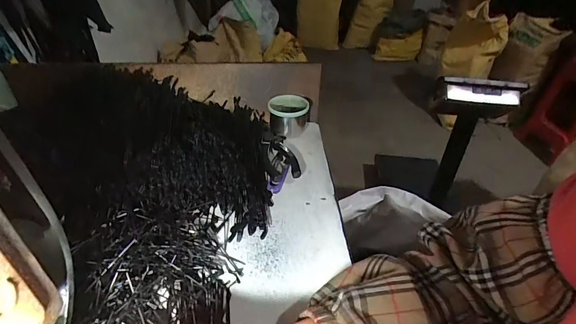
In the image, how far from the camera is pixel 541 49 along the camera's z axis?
2267mm

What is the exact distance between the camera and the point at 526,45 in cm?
226.0

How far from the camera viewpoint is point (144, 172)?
389mm

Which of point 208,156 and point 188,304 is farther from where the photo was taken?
point 208,156

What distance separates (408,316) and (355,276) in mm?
63

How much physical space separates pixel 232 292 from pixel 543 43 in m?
2.762

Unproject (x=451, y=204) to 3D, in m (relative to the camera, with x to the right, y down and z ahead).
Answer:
(0.799, 0.208, 1.637)

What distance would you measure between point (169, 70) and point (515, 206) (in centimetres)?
52.3

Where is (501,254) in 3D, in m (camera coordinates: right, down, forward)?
(0.169, 0.073, 0.266)

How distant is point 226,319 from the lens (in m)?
0.320

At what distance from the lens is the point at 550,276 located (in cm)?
23.9

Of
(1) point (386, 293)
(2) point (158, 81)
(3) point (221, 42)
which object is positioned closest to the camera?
(1) point (386, 293)

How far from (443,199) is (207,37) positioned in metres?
1.415

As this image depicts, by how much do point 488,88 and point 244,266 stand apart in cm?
89.5

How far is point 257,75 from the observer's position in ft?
1.886

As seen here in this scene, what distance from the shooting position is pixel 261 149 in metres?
0.522

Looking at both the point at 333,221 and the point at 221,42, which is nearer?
the point at 333,221

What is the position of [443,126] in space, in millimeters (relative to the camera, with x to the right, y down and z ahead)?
(1147, -266, 2480)

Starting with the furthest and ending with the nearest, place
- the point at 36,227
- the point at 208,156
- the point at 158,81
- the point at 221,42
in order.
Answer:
the point at 221,42
the point at 158,81
the point at 208,156
the point at 36,227

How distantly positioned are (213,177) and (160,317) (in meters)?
0.158

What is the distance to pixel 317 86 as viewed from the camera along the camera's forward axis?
57.8 cm

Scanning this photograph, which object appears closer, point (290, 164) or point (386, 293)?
point (386, 293)

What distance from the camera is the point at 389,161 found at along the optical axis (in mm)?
1781
